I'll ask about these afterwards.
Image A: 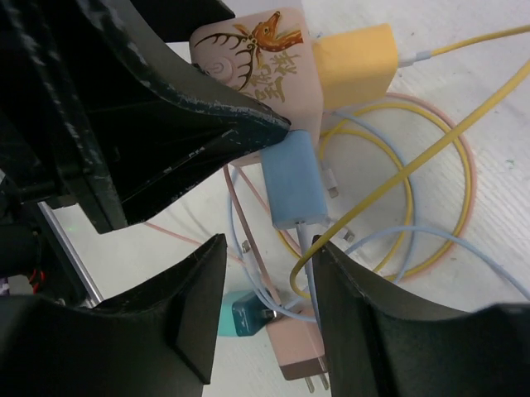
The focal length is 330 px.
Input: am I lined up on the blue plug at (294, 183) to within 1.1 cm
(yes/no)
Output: No.
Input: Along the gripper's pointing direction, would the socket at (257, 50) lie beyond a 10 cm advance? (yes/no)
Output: No.
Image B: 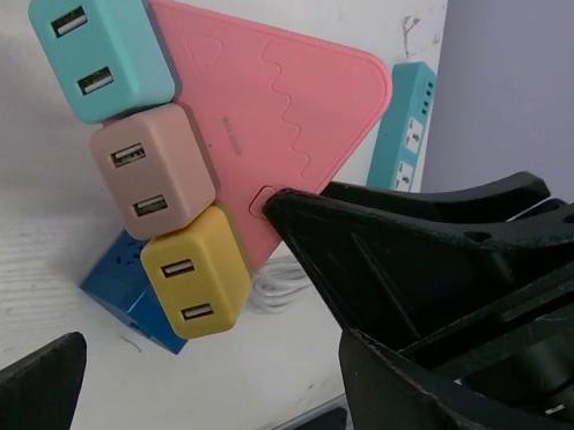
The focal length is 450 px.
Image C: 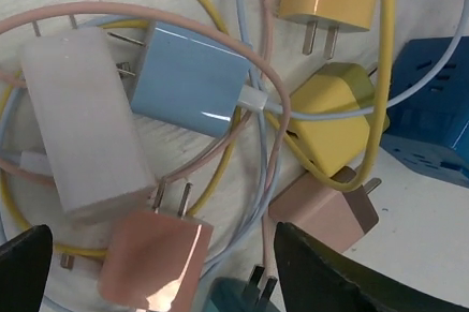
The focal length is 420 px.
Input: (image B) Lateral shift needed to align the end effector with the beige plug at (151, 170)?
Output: Compared with the fingertips, the beige plug at (151, 170) sits off to the side by 2 cm to the left.
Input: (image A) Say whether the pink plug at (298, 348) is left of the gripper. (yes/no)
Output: No.
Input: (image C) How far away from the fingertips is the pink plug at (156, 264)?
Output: Measured from the fingertips, the pink plug at (156, 264) is 4 cm away.
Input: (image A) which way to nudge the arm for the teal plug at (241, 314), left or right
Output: Relative to my fingers, the teal plug at (241, 314) is on my left.
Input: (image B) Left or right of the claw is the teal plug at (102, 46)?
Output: Aligning the TCP with the teal plug at (102, 46) requires a shift to the left.
